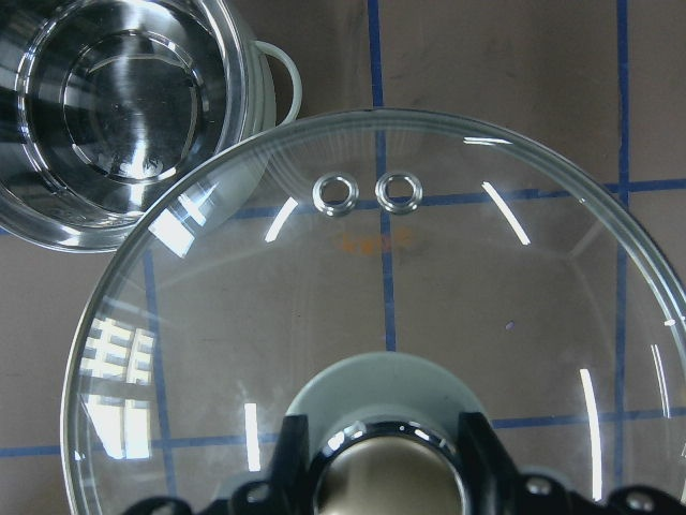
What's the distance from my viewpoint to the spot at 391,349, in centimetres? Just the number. 48.1
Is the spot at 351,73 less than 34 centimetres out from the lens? No.
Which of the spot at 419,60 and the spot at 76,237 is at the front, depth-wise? spot at 76,237
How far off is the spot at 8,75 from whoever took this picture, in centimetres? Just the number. 40.8
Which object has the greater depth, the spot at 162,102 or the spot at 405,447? spot at 162,102
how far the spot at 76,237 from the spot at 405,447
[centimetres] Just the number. 32.8
